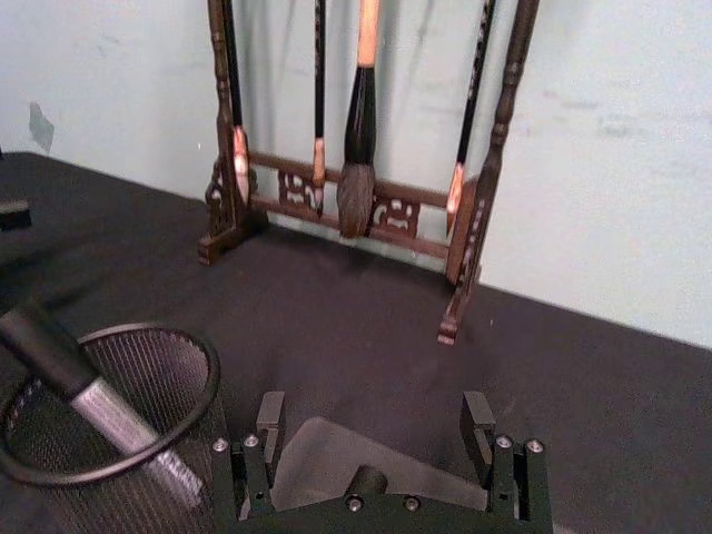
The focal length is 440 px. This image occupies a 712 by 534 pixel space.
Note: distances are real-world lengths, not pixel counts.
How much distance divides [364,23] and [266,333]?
0.24 metres

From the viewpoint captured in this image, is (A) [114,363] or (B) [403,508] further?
(A) [114,363]

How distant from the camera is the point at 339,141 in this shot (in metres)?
0.43

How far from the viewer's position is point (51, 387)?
0.616 feet

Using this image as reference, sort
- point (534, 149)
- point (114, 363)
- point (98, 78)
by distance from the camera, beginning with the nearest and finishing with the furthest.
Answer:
point (114, 363)
point (534, 149)
point (98, 78)

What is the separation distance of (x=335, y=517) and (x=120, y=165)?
0.65 m

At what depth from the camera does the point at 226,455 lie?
135mm

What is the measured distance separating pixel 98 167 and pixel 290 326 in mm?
476

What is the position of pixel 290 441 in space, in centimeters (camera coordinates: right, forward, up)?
(-3.9, 27.6, -11.0)

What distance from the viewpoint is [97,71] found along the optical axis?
558mm

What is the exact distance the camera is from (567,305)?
40.1cm

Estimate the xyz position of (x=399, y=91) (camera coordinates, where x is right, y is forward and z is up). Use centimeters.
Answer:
(4.1, 38.4, 15.4)

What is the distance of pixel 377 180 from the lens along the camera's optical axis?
1.218 feet

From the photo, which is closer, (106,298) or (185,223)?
(106,298)

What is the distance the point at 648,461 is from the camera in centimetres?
27.1

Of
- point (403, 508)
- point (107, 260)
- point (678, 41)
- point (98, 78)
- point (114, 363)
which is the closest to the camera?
point (403, 508)

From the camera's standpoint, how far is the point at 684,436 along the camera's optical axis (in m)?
0.29

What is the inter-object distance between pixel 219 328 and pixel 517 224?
0.27 m

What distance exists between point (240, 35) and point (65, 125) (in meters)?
0.38

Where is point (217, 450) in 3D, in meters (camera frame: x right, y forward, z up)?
(-0.042, 0.136, -0.057)

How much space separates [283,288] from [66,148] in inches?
19.53

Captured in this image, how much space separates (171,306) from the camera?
0.39 m

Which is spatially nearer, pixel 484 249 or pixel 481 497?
pixel 481 497
